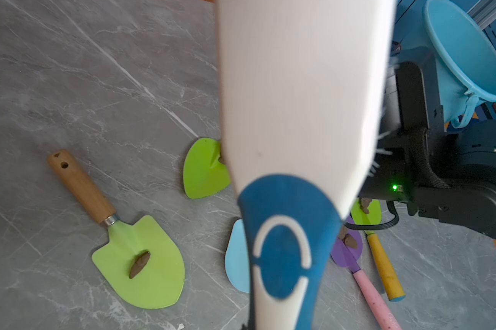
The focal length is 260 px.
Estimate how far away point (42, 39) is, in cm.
32.8
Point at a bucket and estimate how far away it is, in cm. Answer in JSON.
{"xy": [471, 50], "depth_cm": 51.5}
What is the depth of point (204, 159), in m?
0.363
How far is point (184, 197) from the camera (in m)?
0.338
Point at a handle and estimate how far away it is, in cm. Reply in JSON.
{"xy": [65, 164], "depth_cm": 26.7}
